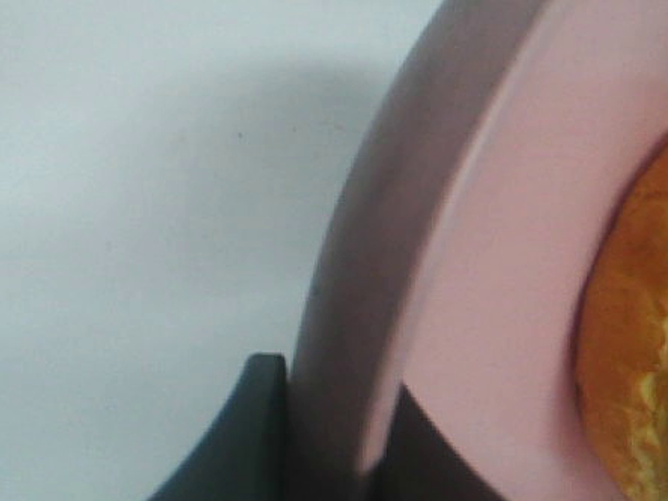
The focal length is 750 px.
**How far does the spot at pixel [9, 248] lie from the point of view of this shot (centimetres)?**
24.1 centimetres.

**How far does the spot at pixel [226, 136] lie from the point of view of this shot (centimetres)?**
28.2 centimetres.

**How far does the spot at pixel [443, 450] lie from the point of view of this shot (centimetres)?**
9.0 centimetres.

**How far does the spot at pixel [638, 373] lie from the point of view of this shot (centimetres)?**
15.7 centimetres.

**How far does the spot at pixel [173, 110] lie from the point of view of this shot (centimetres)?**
26.5 centimetres.

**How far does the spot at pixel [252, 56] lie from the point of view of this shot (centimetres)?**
28.1 centimetres.

